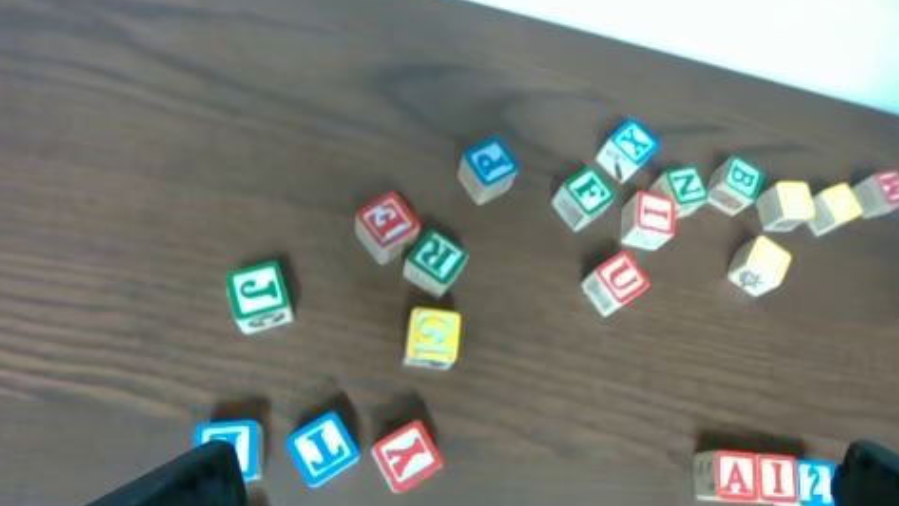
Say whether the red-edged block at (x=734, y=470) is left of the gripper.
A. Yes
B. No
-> B.
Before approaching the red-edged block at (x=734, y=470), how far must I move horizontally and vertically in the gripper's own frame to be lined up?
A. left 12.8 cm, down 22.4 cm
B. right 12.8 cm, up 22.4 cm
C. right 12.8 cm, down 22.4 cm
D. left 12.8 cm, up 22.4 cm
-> C.
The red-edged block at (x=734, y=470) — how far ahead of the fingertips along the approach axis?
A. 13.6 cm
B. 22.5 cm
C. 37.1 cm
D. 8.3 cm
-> B.
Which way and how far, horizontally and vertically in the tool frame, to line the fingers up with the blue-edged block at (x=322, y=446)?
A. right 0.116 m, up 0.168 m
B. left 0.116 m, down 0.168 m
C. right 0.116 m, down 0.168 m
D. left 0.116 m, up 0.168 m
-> B.
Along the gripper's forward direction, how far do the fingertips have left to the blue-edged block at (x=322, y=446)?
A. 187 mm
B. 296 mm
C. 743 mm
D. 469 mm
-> A.
